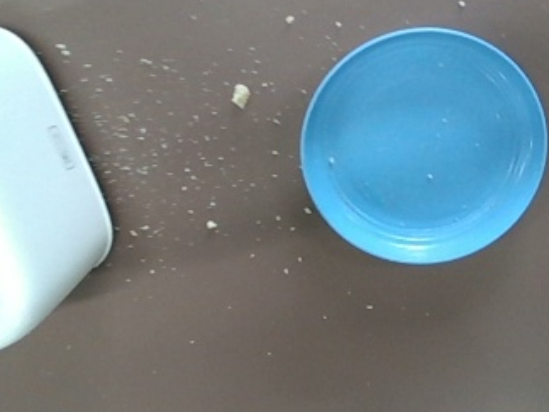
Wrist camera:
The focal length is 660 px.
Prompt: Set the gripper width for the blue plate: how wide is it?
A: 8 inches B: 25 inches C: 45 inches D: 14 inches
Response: A

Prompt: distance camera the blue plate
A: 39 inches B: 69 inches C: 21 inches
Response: C

